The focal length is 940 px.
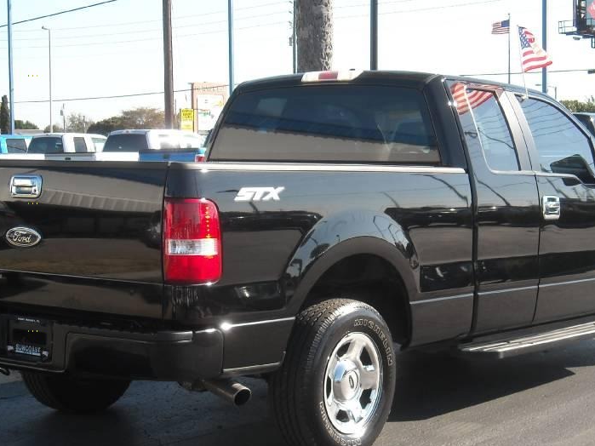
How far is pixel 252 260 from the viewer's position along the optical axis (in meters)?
4.23

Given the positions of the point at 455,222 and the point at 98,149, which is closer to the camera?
the point at 455,222

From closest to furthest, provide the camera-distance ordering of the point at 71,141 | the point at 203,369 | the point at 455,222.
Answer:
the point at 203,369 → the point at 455,222 → the point at 71,141

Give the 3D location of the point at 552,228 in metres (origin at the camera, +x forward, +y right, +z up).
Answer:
(5.98, 1.62, -0.04)

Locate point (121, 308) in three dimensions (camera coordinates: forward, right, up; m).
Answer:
(4.15, -0.78, -0.38)

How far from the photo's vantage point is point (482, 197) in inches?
215

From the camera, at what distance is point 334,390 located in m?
4.68

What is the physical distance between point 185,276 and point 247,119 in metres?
2.44

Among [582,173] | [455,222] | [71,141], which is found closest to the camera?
[455,222]

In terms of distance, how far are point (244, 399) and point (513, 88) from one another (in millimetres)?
3113

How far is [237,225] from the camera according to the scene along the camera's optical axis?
4.16 m

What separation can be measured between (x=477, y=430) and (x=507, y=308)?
0.80 m

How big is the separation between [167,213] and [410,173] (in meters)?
1.61

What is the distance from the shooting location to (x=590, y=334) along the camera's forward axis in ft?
20.2

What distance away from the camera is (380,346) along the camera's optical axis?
15.9ft

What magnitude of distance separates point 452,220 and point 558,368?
7.33 ft

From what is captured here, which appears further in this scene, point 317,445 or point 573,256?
point 573,256

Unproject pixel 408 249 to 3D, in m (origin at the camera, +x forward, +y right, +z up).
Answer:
(4.98, 0.59, -0.14)

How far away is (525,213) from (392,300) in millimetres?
1095

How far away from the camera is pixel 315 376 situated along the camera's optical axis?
445 centimetres

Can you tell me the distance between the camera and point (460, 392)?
6.21 m

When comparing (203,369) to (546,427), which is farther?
(546,427)

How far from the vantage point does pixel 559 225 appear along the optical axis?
6038 millimetres
